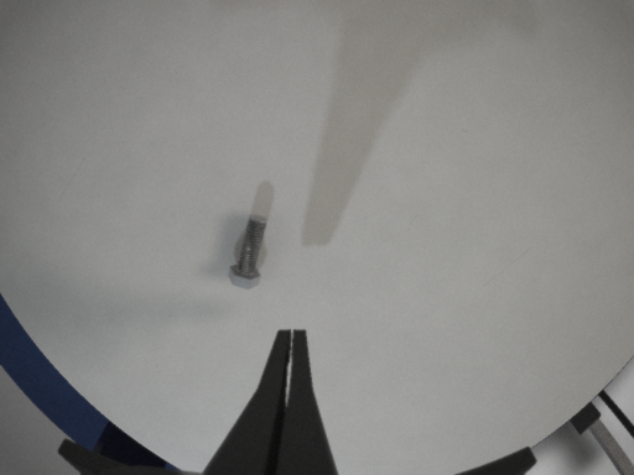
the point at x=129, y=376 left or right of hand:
Left.
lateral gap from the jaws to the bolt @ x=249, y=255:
Left: 17 mm.
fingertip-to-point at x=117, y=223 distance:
102 mm.
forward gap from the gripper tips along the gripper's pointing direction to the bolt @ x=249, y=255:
14 mm.
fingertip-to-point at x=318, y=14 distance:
133 mm.
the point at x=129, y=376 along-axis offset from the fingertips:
22 mm.
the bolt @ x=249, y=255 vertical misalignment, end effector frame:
Up: 29 mm.
